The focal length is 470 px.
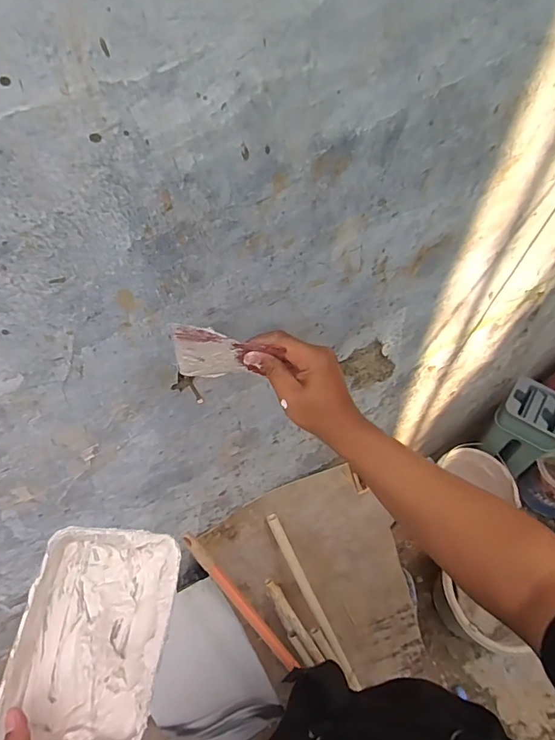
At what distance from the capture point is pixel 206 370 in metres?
0.52

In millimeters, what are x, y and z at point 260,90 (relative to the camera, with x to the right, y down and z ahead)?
(-12, -199, 346)

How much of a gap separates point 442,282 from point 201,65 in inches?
21.38

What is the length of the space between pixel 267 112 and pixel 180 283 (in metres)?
0.16

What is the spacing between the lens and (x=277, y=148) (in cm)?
39.1

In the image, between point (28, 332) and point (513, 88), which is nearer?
point (28, 332)

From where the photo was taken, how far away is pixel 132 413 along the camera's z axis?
1.766 feet

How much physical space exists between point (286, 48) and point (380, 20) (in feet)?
0.28

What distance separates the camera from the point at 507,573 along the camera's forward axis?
389mm

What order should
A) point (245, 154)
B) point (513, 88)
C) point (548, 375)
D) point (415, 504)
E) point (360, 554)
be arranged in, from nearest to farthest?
point (245, 154) < point (415, 504) < point (513, 88) < point (360, 554) < point (548, 375)

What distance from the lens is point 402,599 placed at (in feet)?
3.98

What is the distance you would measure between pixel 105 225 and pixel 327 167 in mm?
206

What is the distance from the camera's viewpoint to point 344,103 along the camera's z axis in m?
0.40

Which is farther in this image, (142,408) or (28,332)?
(142,408)

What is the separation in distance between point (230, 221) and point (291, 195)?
62 mm

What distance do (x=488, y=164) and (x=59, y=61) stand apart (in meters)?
0.50

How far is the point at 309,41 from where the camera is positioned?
0.34 meters

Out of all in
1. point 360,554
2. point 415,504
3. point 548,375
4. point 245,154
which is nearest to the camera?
point 245,154

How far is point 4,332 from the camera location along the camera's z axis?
374mm

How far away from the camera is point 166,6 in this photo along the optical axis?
27.8cm

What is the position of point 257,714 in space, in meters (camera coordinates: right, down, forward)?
(-0.051, 0.881, 1.185)

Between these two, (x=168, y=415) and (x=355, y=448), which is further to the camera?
(x=168, y=415)

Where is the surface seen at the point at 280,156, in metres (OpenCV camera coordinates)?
(0.003, -0.176, 0.398)
